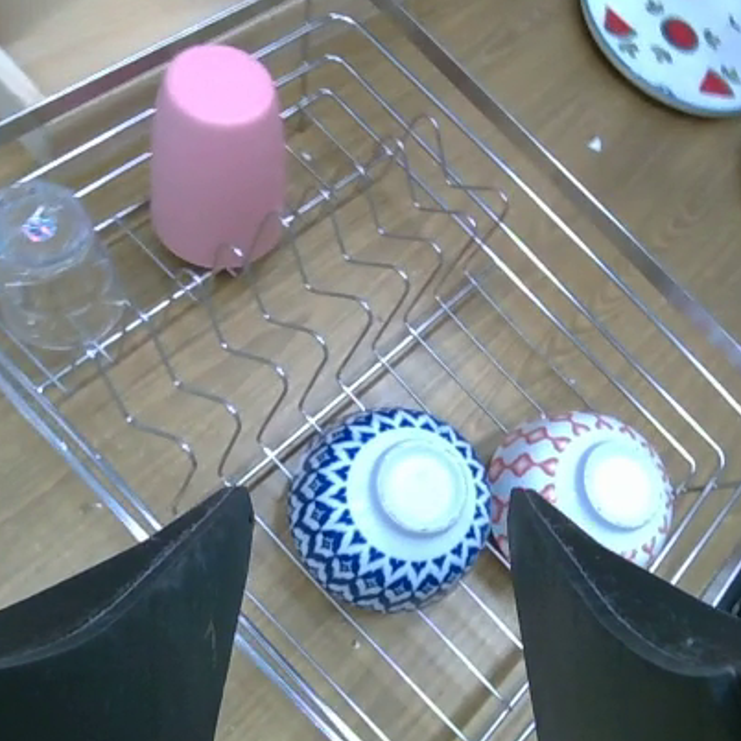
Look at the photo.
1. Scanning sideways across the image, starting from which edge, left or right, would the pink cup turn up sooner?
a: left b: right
a
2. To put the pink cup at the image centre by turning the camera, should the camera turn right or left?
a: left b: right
a
